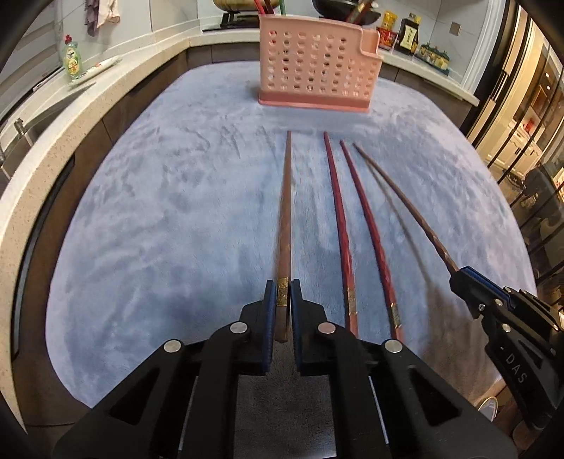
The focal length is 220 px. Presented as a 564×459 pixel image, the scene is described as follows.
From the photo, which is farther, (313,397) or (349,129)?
(349,129)

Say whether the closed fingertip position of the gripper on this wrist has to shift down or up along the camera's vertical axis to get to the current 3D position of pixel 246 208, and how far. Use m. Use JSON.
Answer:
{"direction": "up", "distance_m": 0.053}

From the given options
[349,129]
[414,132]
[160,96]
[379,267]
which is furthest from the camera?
[160,96]

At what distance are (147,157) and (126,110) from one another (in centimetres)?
24.5

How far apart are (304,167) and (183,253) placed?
0.146 meters

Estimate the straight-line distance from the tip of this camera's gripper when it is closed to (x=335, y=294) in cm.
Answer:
4.8

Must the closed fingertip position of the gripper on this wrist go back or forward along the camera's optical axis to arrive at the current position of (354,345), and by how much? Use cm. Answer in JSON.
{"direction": "back", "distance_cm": 6.8}

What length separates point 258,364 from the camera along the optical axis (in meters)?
0.061

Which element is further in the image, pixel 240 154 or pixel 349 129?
pixel 349 129

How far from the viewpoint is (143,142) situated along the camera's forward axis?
0.237 meters

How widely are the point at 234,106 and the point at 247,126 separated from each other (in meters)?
0.067

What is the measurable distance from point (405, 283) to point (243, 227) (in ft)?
0.479

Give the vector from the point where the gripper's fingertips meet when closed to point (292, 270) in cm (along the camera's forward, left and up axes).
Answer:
(3.2, -0.7, 0.4)

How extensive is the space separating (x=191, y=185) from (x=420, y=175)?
0.887ft

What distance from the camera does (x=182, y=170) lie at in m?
0.209

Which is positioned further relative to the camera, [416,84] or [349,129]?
[416,84]

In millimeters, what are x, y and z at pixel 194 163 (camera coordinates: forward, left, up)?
(215, 96, 71)

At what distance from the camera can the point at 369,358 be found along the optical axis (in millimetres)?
61

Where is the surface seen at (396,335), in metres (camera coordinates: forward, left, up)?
(0.134, -0.086, -0.080)

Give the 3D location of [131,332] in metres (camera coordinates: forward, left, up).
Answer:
(0.123, 0.117, -0.080)

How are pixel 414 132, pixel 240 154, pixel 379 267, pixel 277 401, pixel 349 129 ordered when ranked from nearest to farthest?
1. pixel 277 401
2. pixel 379 267
3. pixel 240 154
4. pixel 349 129
5. pixel 414 132

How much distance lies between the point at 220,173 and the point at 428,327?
24.3 cm

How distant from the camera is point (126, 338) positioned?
11.9 cm

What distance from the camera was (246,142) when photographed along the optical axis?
9.32 inches

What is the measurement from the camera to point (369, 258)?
17.0 cm

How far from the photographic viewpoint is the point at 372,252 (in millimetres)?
173

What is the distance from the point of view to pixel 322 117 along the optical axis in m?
0.280
